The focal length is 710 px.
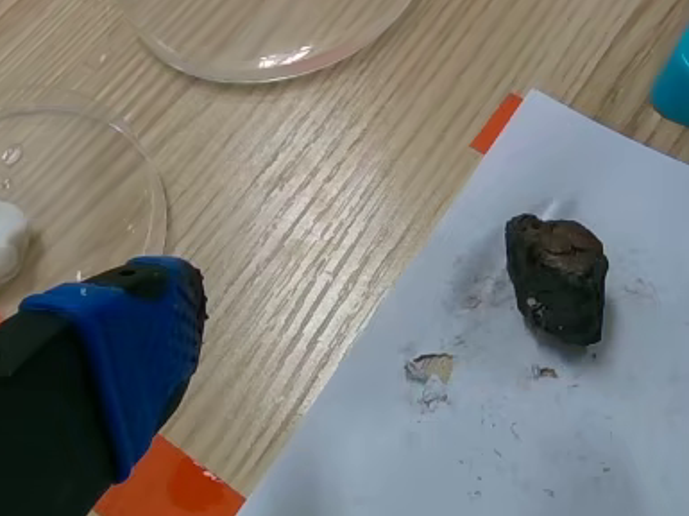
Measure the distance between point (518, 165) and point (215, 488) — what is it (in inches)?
3.90

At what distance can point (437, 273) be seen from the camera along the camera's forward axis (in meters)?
0.157

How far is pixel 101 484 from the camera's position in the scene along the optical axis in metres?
0.094

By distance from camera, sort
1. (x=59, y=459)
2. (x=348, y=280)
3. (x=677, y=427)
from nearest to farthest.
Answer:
(x=59, y=459), (x=677, y=427), (x=348, y=280)

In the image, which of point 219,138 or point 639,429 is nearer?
point 639,429

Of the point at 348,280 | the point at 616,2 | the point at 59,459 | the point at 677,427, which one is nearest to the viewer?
the point at 59,459

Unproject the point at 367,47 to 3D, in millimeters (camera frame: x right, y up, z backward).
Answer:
(7, 57, -192)

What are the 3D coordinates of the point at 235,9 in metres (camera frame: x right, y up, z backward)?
(-0.031, 0.071, -0.207)

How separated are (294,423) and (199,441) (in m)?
0.021

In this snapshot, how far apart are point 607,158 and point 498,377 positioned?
59 mm

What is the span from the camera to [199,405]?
15.4 cm

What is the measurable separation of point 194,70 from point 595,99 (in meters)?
0.107

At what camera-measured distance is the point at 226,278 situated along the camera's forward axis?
0.552 ft

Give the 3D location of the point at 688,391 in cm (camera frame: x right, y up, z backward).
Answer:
(6.9, -2.7, -13.4)

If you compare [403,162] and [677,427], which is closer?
[677,427]

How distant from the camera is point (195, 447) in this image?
0.493 feet

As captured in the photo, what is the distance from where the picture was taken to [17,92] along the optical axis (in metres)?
0.210

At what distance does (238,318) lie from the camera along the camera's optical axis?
0.534ft

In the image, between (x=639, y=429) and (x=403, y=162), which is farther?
(x=403, y=162)

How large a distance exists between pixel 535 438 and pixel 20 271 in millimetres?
130

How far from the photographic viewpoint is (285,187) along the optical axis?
17.7 cm

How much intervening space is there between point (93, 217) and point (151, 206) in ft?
0.050

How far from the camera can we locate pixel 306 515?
139 mm
